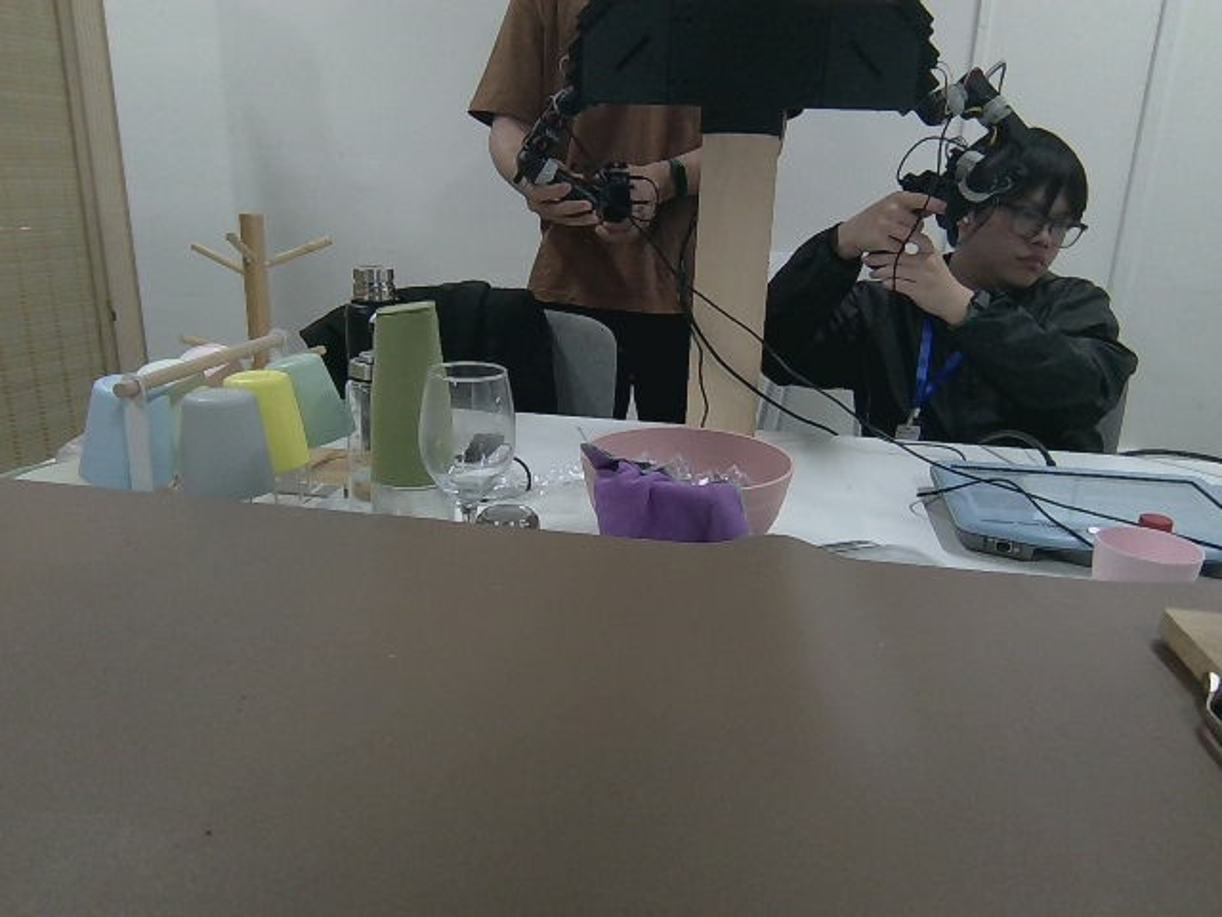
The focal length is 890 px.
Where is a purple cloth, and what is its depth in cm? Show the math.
Location: (638, 501)
Opposite edges: (595, 492), (743, 511)
Size in the image = √((743 − 595)² + (511 − 492)²) = 149 px
Actual size ≈ 12.2 cm
Distance from the camera = focal length × actual size ÷ size in the image = 890 × 12.2 ÷ 149 = 72.9 cm
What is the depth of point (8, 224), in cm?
157.7
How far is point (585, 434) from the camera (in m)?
1.23
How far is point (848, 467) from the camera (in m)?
1.13
